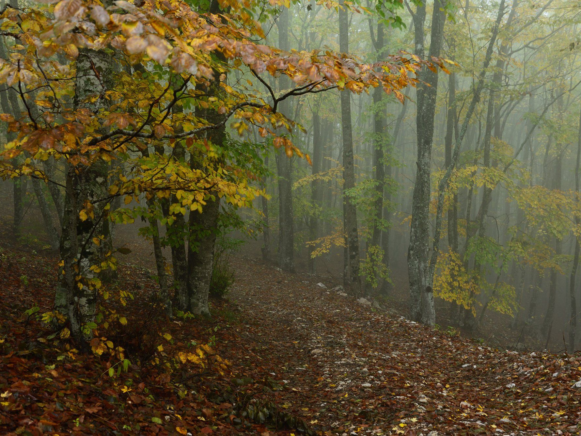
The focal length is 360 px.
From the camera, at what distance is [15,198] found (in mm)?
10164

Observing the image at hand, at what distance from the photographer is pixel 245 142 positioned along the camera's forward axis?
5.78 metres

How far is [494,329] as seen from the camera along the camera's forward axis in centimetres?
1726

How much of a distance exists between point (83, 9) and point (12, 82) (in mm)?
728

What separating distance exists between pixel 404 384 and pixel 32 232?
12.5 m

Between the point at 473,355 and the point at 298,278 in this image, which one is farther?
the point at 298,278

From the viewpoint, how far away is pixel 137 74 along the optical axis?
4.51 metres

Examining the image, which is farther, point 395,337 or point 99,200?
point 395,337

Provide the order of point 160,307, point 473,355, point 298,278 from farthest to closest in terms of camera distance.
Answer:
point 298,278 → point 473,355 → point 160,307

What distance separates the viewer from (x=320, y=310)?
974cm

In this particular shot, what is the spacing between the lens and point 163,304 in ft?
18.8

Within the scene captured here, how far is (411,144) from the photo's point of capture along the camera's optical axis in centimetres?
3454

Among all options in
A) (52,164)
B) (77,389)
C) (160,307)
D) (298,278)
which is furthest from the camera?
(298,278)

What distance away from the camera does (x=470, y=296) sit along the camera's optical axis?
14.6m

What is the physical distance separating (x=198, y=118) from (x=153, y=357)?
2.72m

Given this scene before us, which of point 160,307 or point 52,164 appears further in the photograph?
point 52,164

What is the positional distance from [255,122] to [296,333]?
5.06 meters

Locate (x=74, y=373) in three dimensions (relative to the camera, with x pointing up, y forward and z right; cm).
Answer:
(-133, 319, -186)

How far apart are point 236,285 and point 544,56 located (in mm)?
19935

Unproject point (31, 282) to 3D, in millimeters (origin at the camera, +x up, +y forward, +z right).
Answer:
(-1006, 5840, -4064)

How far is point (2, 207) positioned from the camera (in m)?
16.7

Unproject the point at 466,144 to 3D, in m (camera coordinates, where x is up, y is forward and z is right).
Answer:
(4.60, 22.67, 11.10)

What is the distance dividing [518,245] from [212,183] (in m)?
14.6
